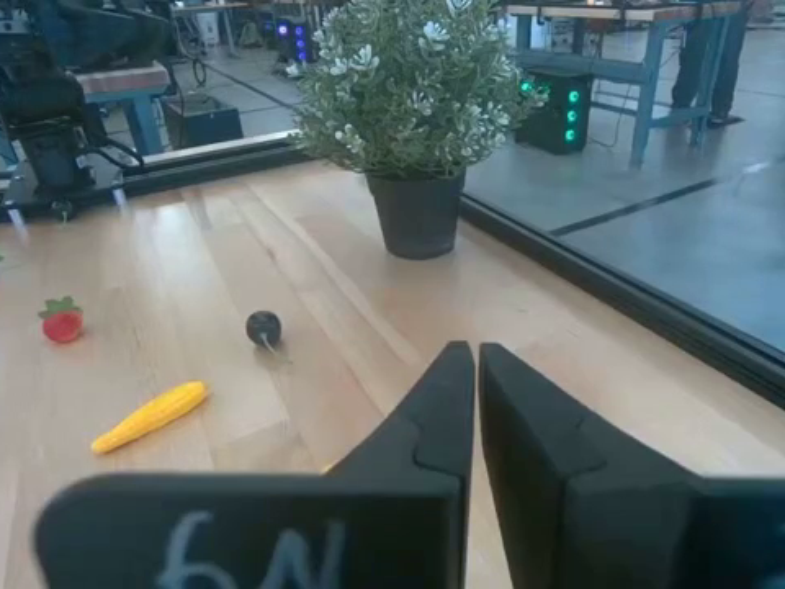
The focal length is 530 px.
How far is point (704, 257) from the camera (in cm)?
212.8
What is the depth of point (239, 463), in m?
0.28
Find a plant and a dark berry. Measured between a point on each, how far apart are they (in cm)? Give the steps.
Plant: pixel (411, 98), depth ≈ 36.6 cm
Dark berry: pixel (264, 329), depth ≈ 37.3 cm
Offset in the image plane ≈ 19.0 cm
Depth offset = 37.3 - 36.6 = 0.7 cm
Straight-line distance = √(offset in the image plane² + depth offset²) = √(19.0² + 0.7²) = 19.0 cm
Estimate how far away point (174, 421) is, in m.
0.32
